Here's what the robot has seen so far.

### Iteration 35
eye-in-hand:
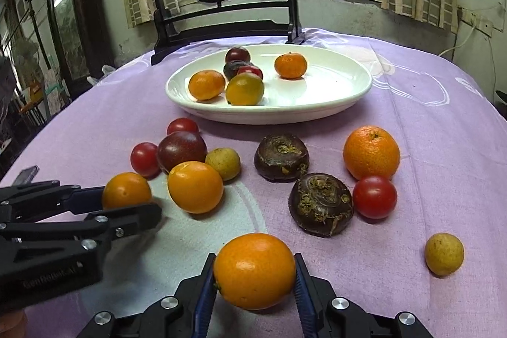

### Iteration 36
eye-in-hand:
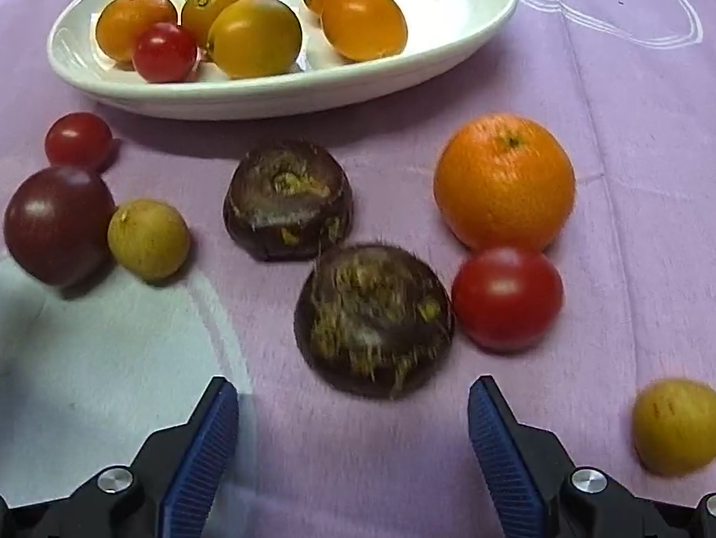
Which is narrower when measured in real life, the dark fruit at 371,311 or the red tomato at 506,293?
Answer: the red tomato
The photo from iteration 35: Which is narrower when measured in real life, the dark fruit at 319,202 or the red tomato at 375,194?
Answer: the red tomato
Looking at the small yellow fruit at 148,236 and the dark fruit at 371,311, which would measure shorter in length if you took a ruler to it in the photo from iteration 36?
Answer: the small yellow fruit
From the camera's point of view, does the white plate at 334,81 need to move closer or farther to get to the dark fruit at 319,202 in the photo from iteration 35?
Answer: closer
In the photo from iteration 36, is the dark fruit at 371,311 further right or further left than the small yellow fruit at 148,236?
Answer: right
